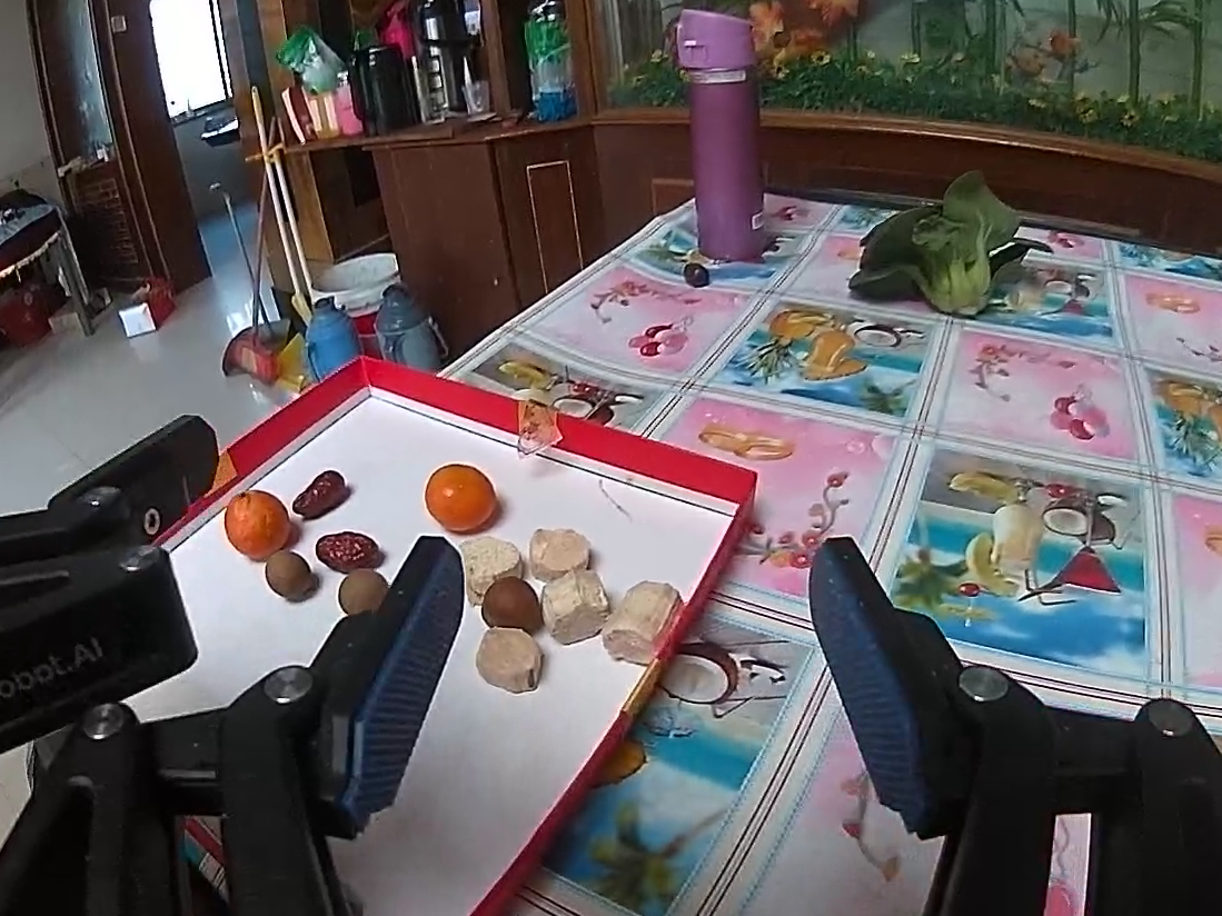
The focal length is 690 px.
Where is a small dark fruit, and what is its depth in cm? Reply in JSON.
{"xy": [325, 493], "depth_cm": 32.3}
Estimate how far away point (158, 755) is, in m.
0.061
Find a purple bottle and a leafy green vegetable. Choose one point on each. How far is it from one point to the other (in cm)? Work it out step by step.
Purple bottle: at (714, 46), depth: about 51.6 cm
Leafy green vegetable: at (943, 252), depth: about 45.8 cm
Difference in the image plane: about 24.1 cm
Depth difference = 51.6 - 45.8 = 5.8 cm
Straight-line distance = sqrt(difference in the image plane^2 + depth difference^2) = sqrt(24.1^2 + 5.8^2) = 24.8 cm
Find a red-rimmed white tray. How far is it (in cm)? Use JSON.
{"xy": [498, 768], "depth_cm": 20.9}
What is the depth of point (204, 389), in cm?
208.1
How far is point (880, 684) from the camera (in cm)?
8.2
